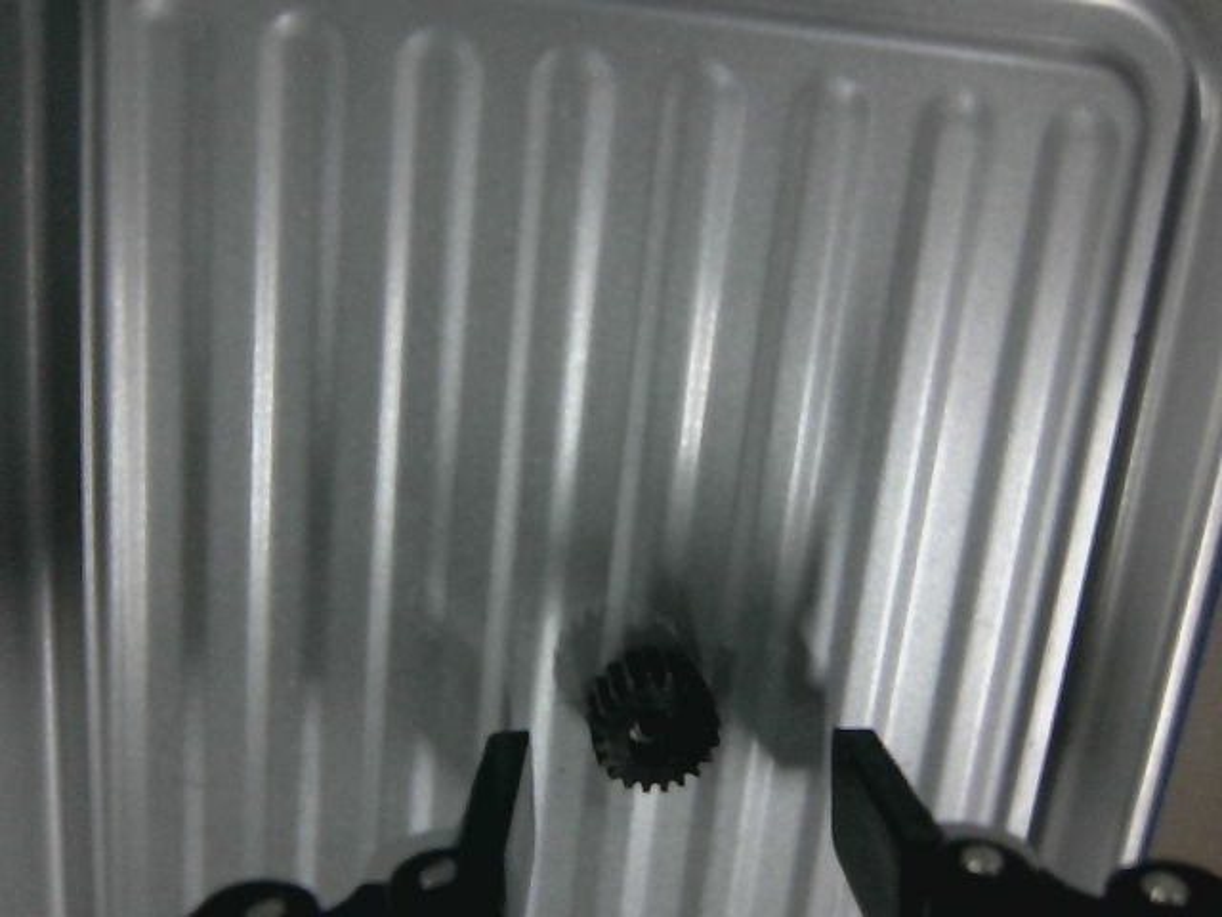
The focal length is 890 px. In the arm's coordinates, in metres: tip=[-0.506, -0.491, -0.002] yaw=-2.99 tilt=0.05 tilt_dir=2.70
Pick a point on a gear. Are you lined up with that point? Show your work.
Gear: at (652, 711)
Going straight down, the gripper lands at: (680, 778)
Error right in the picture ≈ -0.006 m
Error up in the picture ≈ 0.018 m
Picture right, in the arm's axes = (cos(yaw), sin(yaw)) = (cos(-2.99), sin(-2.99)) = (-0.989, -0.151)
Picture up, in the arm's axes = (-sin(yaw), cos(yaw)) = (0.151, -0.989)
Move = error right * picture right + error up * picture up = -0.006 * (-0.989, -0.151) + 0.018 * (0.151, -0.989) = (0.009, -0.017) m
New position = tip + move = (-0.506, -0.491) + (0.009, -0.017) = (-0.497, -0.508) m
Distance to move = sqrt(0.009^2 + (-0.017)^2) = 0.019 m
Lined up (within 0.02 m)? 0.019 < 0.02, so yes
